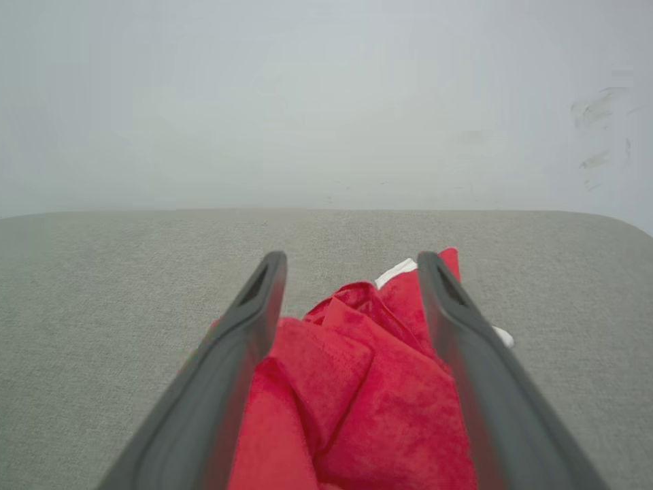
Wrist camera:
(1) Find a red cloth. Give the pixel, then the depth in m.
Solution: (356, 387), 0.19 metres
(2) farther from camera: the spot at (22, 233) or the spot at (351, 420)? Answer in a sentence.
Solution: From the camera's viewpoint, the farther of the spot at (22, 233) and the spot at (351, 420) is the spot at (22, 233).
